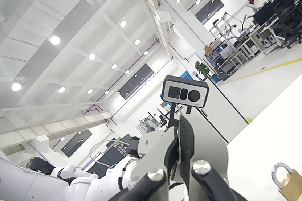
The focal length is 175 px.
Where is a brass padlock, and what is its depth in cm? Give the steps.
Position in the image: (290, 183)
Edge pixels: (278, 190), (297, 171)
Span in the image = sqrt((297 - 278)**2 + (190 - 171)**2) = 27 px
True span ~ 4.1 cm
Distance from the camera = focal length * true span / span in the image = 175 * 4.1 / 27 = 26.6 cm
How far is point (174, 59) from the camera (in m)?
5.930
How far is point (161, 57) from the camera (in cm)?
594.9
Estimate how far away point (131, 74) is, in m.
5.973
